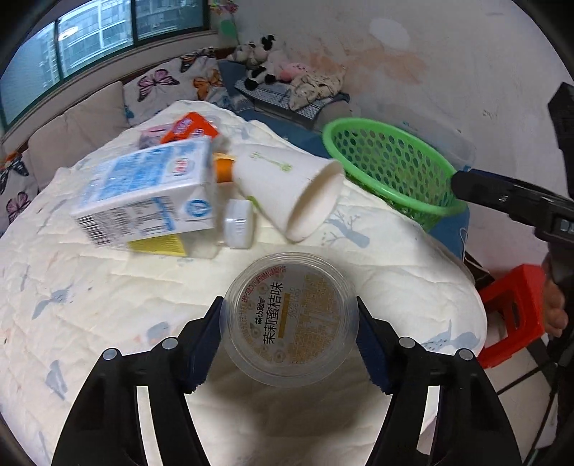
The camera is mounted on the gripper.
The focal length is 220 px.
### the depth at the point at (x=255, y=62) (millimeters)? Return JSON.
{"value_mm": 969}

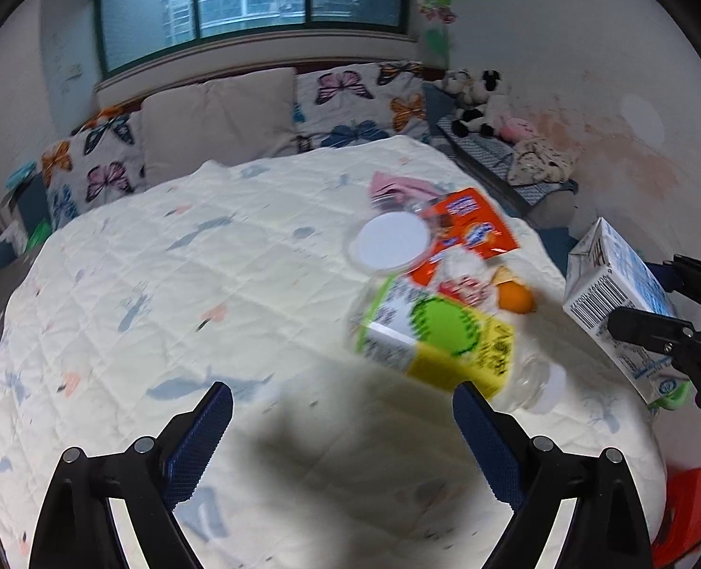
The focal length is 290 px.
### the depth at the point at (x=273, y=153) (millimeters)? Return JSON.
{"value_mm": 928}

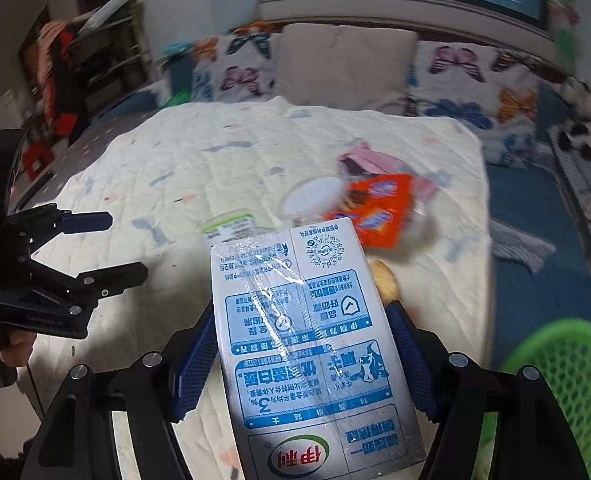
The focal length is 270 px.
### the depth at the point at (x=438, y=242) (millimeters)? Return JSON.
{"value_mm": 257}

